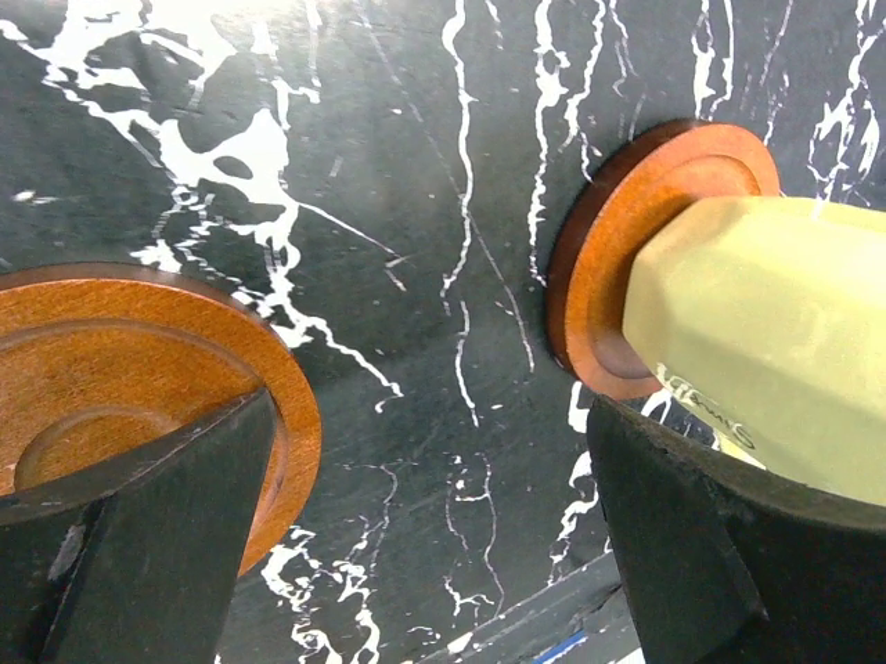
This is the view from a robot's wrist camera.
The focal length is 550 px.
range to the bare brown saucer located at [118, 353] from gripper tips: 7.6 centimetres.
